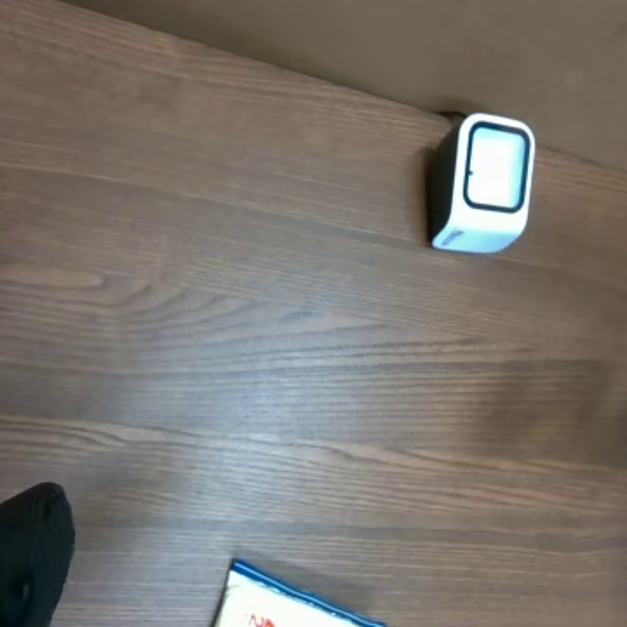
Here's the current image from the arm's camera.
Can I get the width of the white barcode scanner @ (481, 168)?
Answer:
4.2 in
What's the z-distance of the white barcode scanner @ (481, 168) from the camera?
Answer:
21.8 in
